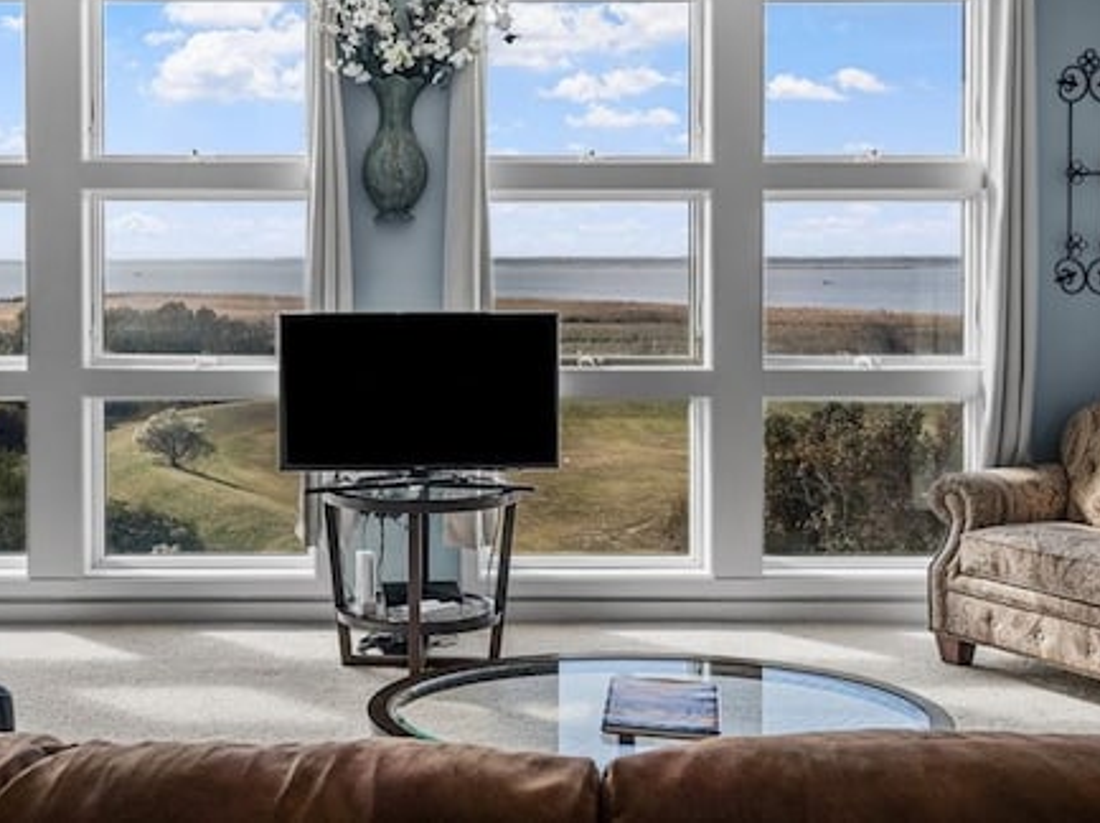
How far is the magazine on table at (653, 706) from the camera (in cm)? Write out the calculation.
Opposite edges: (603, 706), (719, 706)
True span ≈ 25.4 cm
Apparent span = 719 − 603 = 116 px
Focal length ≈ 1450 px
Depth = focal length × true span ÷ apparent span = 1450 × 25.4 ÷ 116 = 317.5 cm
